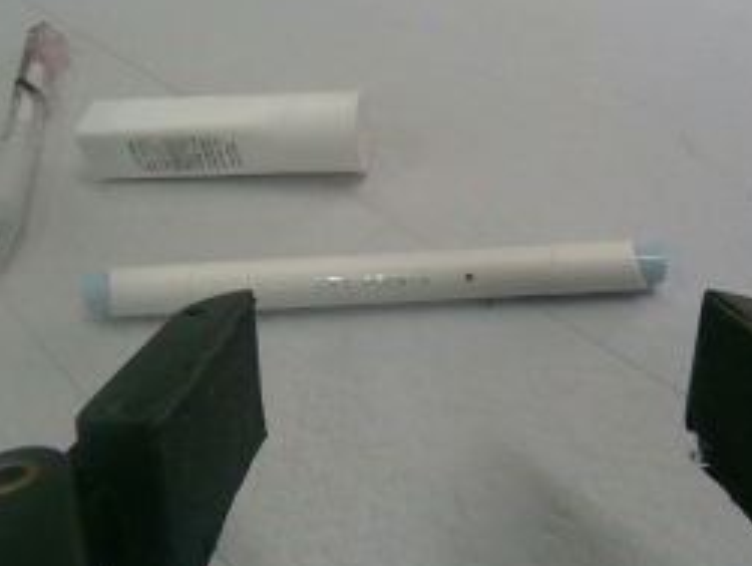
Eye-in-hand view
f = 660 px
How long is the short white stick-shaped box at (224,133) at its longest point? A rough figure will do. Around 9 cm.
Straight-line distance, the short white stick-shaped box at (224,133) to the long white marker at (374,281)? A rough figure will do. Around 7 cm.
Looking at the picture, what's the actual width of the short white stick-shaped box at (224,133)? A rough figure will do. Around 2 cm.
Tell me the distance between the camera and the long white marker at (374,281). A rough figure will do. Around 16 cm.
